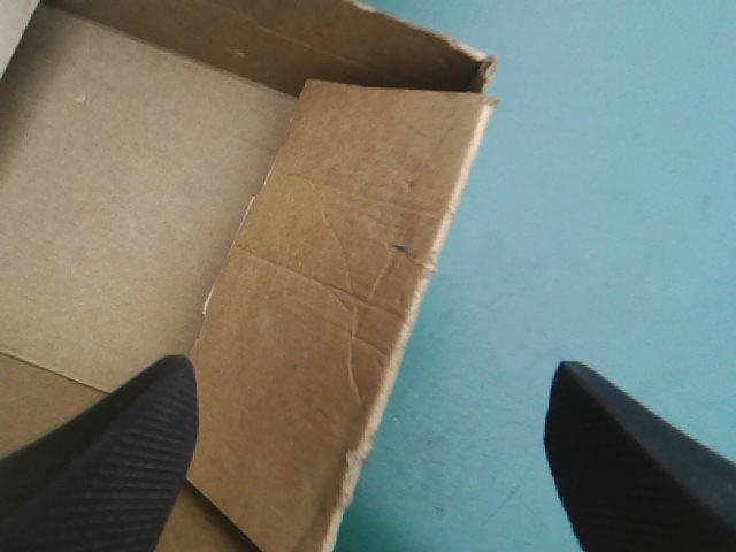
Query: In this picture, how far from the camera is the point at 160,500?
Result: about 10.4 cm
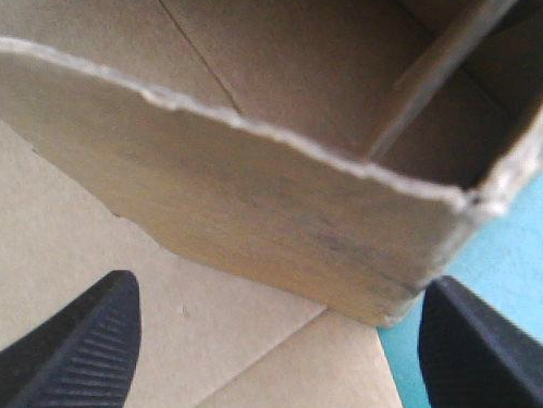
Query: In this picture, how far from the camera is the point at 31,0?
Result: about 30.7 cm
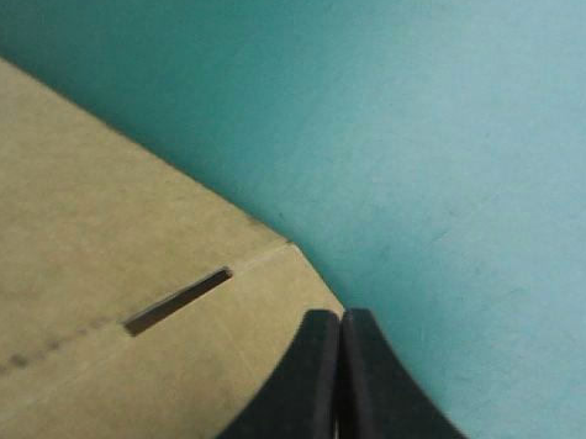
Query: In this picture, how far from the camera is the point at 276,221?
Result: about 27.9 cm
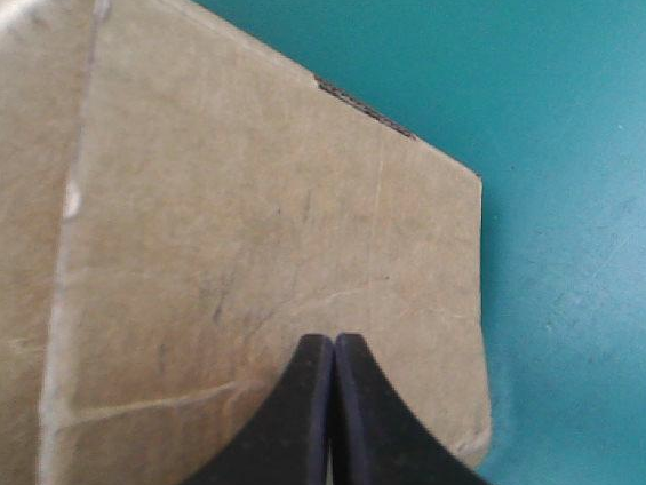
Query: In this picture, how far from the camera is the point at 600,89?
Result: about 24.2 cm
